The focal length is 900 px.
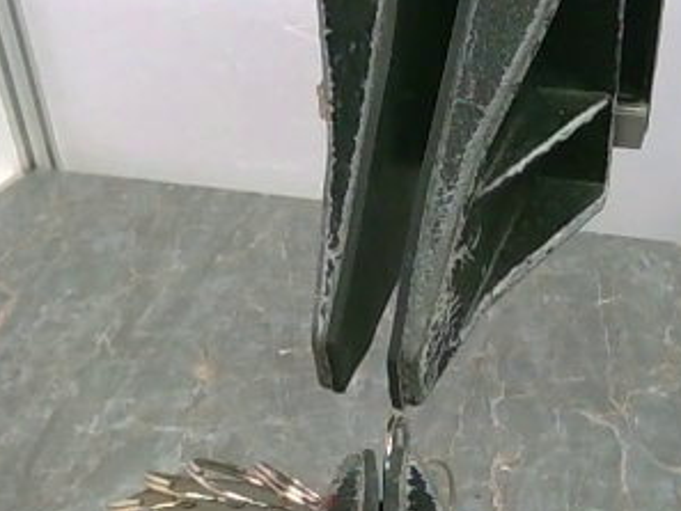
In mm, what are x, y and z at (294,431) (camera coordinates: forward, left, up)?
(544, 28, -108)

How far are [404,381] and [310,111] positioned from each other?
71.7 cm

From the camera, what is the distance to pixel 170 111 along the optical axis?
905 mm

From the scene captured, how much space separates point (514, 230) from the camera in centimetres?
19.0

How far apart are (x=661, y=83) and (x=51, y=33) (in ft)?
1.872

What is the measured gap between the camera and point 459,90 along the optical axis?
15.7 cm

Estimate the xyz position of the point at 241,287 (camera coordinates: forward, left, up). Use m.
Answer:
(0.704, 0.075, -0.026)

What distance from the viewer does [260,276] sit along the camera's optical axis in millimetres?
717

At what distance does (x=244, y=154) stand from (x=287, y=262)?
0.652ft

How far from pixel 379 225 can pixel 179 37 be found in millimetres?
737

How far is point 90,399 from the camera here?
587 mm

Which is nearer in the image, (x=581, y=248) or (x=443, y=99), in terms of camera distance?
(x=443, y=99)

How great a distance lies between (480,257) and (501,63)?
37 millimetres

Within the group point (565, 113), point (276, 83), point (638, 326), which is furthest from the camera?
point (276, 83)

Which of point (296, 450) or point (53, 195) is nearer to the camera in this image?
point (296, 450)

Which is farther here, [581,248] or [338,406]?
[581,248]

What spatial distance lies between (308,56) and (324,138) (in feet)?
0.252

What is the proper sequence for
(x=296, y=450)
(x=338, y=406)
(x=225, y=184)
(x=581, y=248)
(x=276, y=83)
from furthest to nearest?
(x=225, y=184)
(x=276, y=83)
(x=581, y=248)
(x=338, y=406)
(x=296, y=450)

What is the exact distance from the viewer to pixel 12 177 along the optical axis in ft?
3.092

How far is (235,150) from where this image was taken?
35.37 inches

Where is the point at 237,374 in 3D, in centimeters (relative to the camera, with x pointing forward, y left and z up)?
(60.0, 6.8, -8.0)

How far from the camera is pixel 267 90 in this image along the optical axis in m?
0.857

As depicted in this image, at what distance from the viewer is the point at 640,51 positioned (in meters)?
0.200
